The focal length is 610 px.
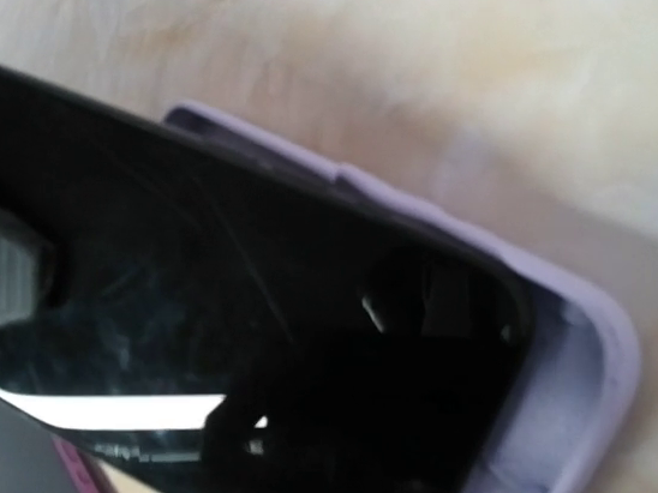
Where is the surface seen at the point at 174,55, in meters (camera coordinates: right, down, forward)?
(-0.055, -0.068, 0.209)

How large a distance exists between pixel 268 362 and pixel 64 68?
234mm

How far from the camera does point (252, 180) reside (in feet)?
0.344

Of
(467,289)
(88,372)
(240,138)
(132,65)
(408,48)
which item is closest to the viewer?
(467,289)

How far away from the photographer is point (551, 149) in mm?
112

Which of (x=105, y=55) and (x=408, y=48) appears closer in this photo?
(x=408, y=48)

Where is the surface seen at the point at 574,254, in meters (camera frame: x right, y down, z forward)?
(0.045, 0.001, 0.107)

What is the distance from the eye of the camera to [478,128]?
0.406ft

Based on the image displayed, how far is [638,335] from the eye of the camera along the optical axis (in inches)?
3.82

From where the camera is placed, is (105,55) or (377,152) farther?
(105,55)

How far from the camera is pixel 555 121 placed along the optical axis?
112 millimetres

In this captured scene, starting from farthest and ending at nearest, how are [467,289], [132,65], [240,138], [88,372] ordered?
[132,65] → [240,138] → [88,372] → [467,289]

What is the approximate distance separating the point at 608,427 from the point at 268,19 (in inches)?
5.58

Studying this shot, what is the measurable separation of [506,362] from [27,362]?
0.320ft

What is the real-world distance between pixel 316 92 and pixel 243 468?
0.311ft

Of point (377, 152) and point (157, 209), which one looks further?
point (377, 152)

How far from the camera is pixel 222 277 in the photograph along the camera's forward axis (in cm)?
10.8

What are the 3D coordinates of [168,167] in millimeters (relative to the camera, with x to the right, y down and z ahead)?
(-29, -14, 109)

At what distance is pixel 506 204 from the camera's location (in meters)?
0.117

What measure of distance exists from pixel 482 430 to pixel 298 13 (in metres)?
0.123

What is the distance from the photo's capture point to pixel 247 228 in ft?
0.347

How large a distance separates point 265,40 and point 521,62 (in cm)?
8.3

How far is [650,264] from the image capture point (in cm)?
9.7
